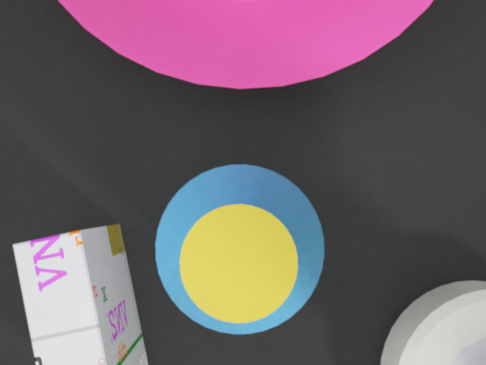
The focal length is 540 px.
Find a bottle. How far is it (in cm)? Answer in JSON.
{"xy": [239, 249], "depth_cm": 13.7}
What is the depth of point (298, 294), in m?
0.171
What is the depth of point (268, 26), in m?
0.276
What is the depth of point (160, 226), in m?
0.180
